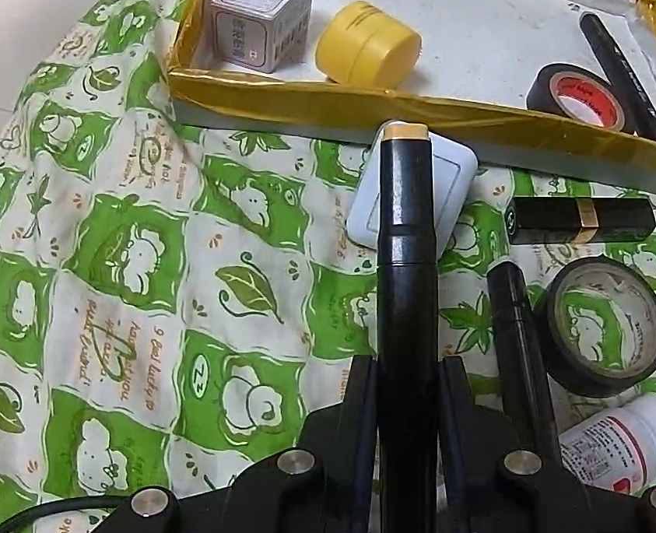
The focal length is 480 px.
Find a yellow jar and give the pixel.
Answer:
[368, 43]

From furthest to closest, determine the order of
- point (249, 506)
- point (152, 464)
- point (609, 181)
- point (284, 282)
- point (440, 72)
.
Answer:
point (440, 72) → point (609, 181) → point (284, 282) → point (152, 464) → point (249, 506)

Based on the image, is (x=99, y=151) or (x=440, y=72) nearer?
(x=99, y=151)

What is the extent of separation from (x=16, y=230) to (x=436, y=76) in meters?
0.214

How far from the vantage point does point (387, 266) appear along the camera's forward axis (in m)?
0.117

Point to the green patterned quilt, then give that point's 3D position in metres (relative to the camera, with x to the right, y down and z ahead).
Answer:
(115, 268), at (-0.078, 0.002, 0.163)

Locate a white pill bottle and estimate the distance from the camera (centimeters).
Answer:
(625, 440), 13.1 centimeters

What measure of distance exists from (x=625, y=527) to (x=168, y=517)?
0.245ft

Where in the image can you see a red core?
(578, 97)

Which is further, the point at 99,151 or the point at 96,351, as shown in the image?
the point at 99,151

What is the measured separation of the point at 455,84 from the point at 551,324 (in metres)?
0.138

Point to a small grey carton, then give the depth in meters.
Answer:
[261, 15], 0.192 meters

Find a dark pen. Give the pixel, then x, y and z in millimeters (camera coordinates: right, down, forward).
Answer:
(625,78), at (178, -116, 233)

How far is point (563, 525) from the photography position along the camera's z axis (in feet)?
0.190

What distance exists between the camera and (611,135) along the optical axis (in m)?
0.174

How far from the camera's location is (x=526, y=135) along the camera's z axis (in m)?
0.184

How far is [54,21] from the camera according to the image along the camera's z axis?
0.994 meters

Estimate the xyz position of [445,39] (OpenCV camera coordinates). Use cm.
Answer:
(6.5, -13.2, 24.8)

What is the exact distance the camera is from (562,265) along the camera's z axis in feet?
0.632

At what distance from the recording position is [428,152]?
0.120 m

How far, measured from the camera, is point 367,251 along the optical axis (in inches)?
7.41

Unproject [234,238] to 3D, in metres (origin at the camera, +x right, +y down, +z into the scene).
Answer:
(-0.034, -0.010, 0.169)
